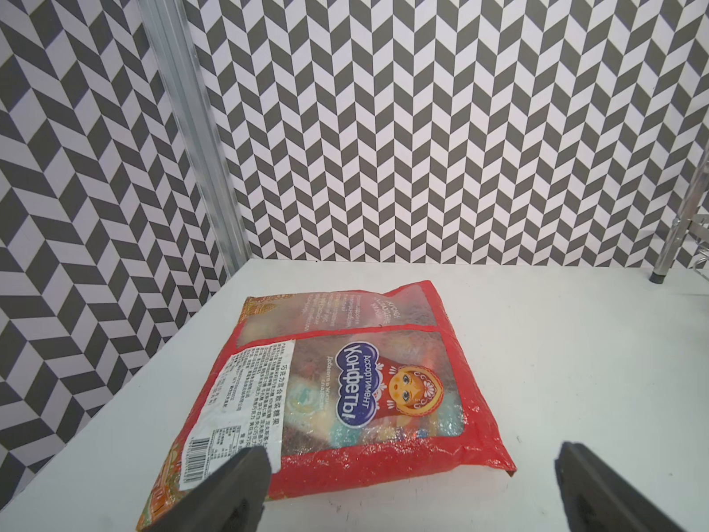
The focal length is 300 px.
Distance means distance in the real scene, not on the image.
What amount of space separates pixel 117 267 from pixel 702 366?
0.593 meters

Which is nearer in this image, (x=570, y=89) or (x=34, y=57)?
(x=34, y=57)

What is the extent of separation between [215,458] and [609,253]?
56.4cm

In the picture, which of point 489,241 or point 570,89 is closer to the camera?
point 570,89

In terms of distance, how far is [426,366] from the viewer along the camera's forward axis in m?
0.227

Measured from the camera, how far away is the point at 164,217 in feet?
1.330

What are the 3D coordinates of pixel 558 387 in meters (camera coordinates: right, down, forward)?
(0.185, 0.103, 0.246)

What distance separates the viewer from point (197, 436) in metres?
0.200

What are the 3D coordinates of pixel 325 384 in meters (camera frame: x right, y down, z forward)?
(-0.020, 0.082, 0.218)

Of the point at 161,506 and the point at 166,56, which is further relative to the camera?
the point at 166,56

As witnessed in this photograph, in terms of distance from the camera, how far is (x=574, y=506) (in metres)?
0.076

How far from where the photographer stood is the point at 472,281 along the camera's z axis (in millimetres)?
405

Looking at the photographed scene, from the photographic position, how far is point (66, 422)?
11.42 inches

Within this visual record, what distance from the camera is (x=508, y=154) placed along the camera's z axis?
1.308 ft

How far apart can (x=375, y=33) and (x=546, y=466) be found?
446mm

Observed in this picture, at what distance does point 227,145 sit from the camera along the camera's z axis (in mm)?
450

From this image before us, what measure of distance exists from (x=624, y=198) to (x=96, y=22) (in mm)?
653

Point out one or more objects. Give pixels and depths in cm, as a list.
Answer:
- red snack bag (345, 382): 21.8 cm
